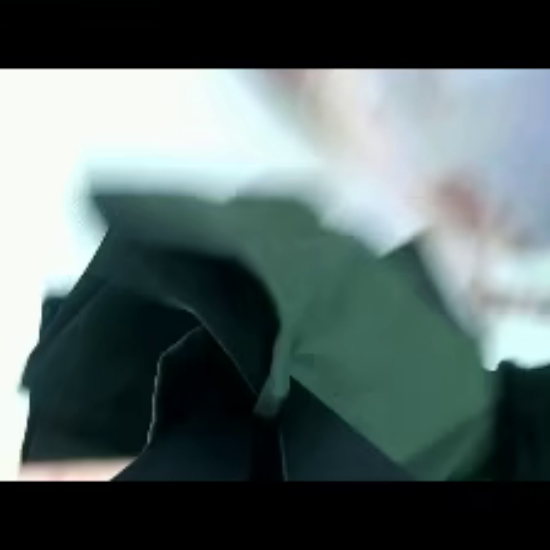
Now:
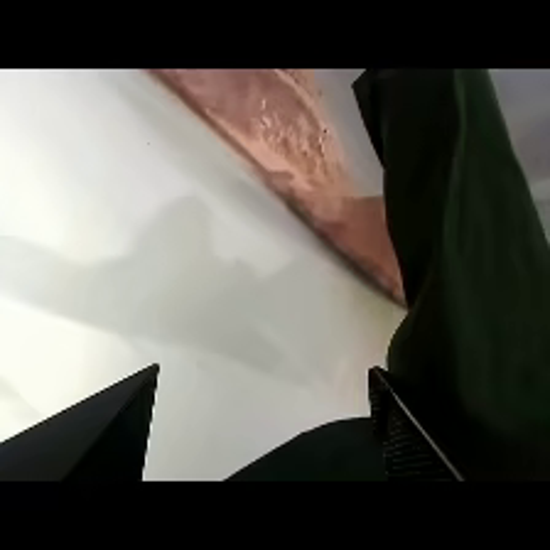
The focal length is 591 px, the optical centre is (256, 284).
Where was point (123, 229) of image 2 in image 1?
out of view
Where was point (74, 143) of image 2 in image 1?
out of view
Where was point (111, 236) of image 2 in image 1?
out of view
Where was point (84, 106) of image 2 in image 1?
out of view
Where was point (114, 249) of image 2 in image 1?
out of view
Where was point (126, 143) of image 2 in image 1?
out of view
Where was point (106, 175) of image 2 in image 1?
out of view
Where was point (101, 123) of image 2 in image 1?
out of view
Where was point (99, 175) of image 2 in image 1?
out of view
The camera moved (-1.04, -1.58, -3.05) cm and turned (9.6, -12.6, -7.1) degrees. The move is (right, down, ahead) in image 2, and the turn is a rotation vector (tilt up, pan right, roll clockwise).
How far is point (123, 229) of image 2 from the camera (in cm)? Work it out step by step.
Same point in image 1: out of view, so can't triangulate
Depth by eye ≈ 26.6 cm
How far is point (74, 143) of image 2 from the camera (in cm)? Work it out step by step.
Same point in image 1: out of view, so can't triangulate
Depth by eye ≈ 25.1 cm
